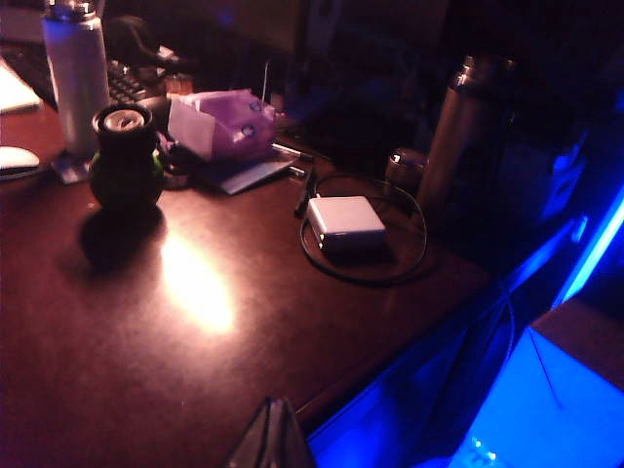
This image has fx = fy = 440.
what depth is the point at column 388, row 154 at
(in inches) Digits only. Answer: 29.0
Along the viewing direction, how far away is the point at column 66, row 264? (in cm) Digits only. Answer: 44.3
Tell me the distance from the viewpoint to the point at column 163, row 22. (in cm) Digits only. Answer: 103.8
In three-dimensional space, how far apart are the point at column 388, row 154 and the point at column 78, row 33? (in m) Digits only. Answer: 0.468
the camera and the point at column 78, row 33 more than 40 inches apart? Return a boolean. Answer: false
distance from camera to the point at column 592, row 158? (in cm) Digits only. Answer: 69.2
